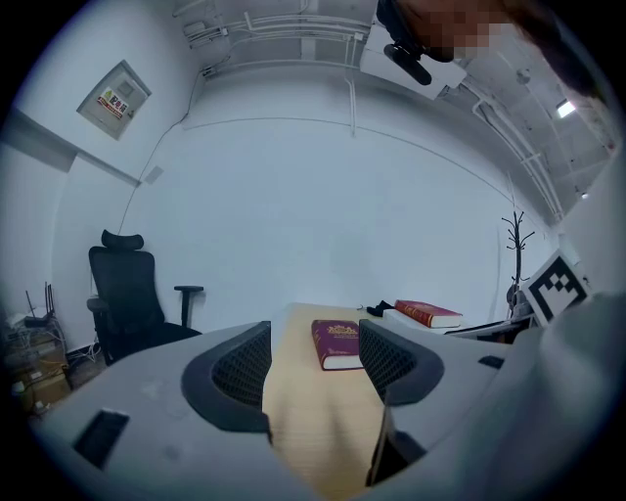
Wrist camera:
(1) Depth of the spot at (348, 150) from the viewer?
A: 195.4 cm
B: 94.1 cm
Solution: B
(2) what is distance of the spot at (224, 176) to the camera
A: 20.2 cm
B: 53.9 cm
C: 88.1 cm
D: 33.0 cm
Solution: C
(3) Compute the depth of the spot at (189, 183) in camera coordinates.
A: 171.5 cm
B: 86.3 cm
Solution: B
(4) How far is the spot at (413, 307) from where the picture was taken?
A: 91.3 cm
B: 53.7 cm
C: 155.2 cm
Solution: B
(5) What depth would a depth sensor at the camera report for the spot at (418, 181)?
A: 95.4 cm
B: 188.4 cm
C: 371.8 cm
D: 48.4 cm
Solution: A
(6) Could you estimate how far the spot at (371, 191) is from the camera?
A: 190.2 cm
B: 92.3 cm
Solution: B
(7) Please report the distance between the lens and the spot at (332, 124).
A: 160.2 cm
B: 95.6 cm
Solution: B
